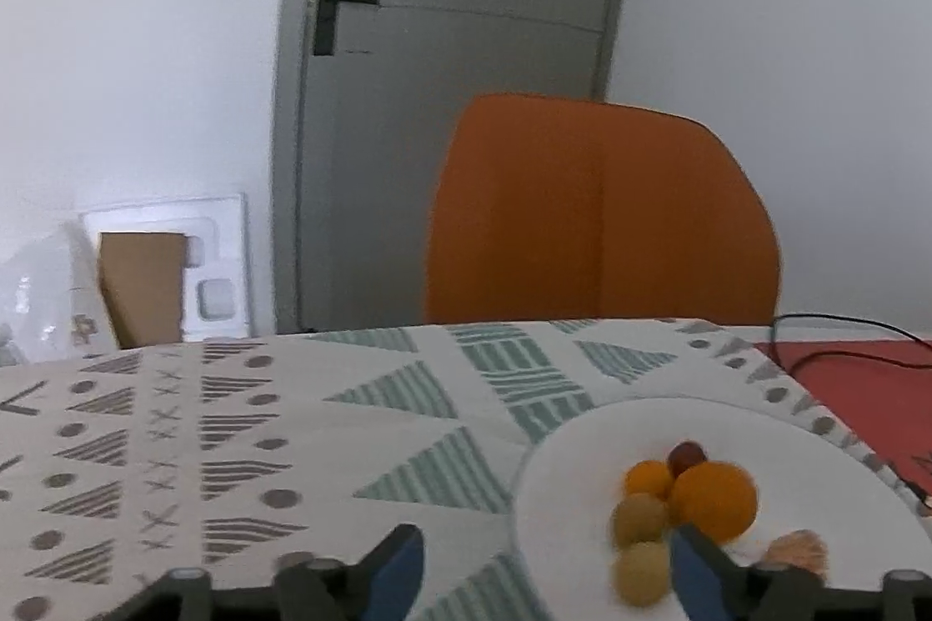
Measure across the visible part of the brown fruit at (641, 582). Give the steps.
Real size ~ 2.8 cm
Edge pixels: (639, 543), (643, 608)
Size in pixels = sqrt((643 - 639)**2 + (608 - 543)**2) = 65 px
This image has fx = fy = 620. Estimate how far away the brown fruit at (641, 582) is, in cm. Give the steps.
Depth = focal length * real size / size in pixels = 620 * 2.8 / 65 = 26.7 cm
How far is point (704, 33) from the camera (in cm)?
120.1
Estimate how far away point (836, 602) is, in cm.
9.1
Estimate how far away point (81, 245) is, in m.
1.177
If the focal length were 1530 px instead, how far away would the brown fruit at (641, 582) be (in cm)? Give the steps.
Depth = focal length * real size / size in pixels = 1530 * 2.8 / 65 = 65.9 cm
